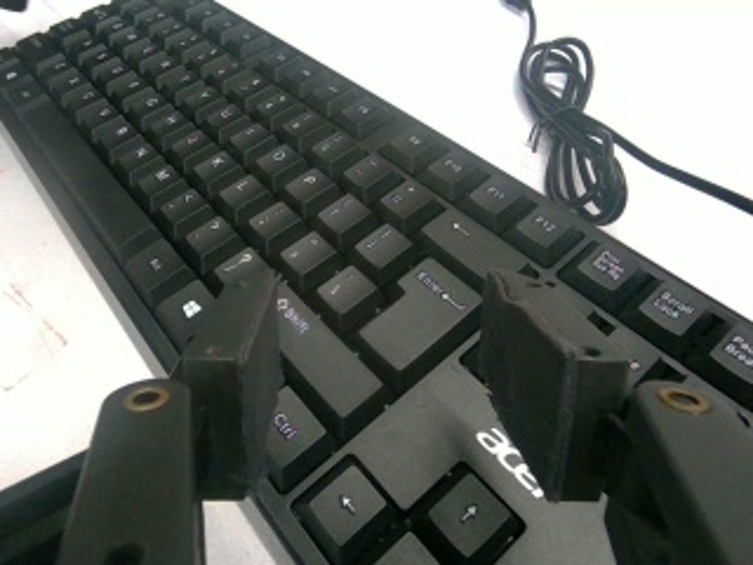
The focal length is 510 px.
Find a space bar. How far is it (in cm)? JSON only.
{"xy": [123, 227], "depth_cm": 17.7}
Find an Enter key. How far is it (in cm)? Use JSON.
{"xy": [429, 323], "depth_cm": 13.9}
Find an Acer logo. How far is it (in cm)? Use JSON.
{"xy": [492, 441], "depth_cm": 12.2}
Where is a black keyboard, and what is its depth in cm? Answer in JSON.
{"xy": [224, 161], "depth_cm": 19.0}
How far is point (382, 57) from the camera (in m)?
0.262
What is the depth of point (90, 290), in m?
0.185
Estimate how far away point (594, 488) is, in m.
0.074
